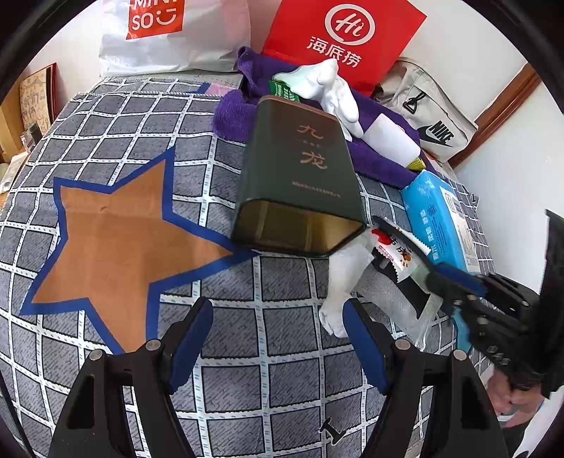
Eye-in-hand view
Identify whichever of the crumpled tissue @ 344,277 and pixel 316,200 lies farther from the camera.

the crumpled tissue @ 344,277

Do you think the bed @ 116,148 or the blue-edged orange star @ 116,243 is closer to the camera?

the blue-edged orange star

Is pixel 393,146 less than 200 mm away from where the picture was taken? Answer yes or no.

no

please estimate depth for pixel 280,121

around 140 mm

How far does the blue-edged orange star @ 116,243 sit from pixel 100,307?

around 47 mm

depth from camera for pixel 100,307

around 103 mm

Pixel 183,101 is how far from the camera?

around 203 mm

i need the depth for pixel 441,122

around 333 mm

